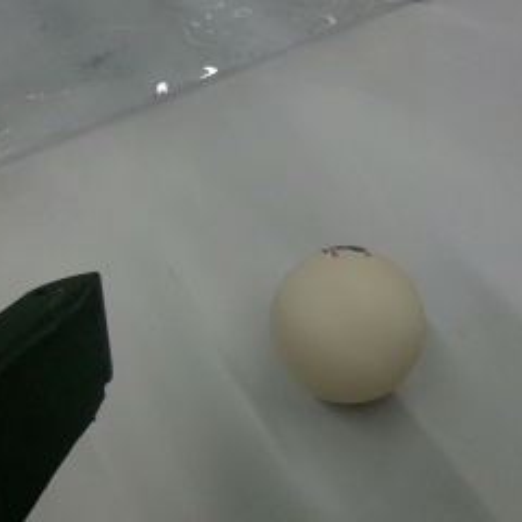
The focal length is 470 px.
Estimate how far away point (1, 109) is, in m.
0.184
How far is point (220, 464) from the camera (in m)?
0.121
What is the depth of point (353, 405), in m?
0.130
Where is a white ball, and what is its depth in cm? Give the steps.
Pixel: (351, 325)
Edges: (314, 254), (384, 394)
Apparent span = sqrt((384 - 314)**2 + (394 - 254)**2) = 157 px
Real span ~ 3.8 cm
Depth = focal length * real span / apparent span = 470 * 3.8 / 157 = 11.4 cm
